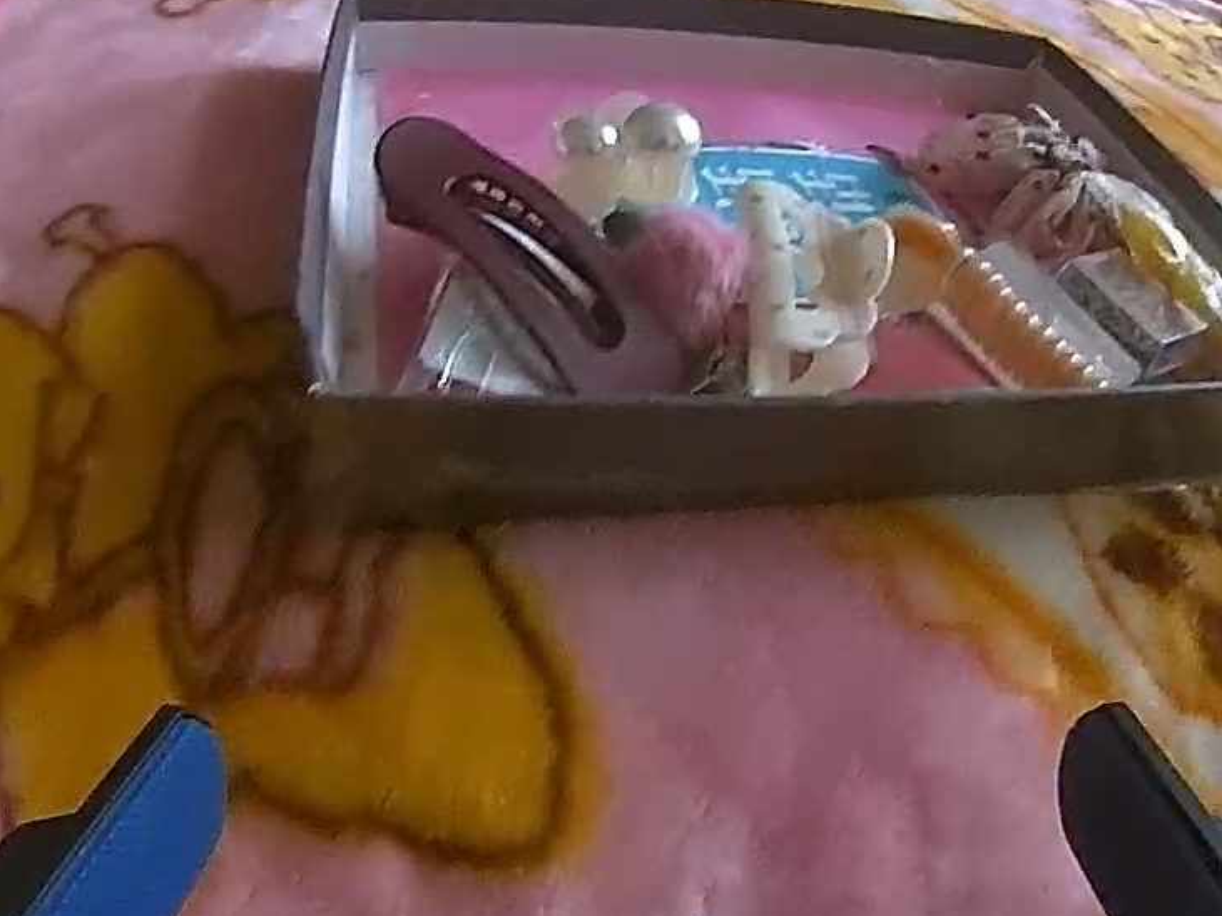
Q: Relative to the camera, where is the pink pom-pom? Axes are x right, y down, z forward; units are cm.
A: (1.3, -4.5, 25.2)
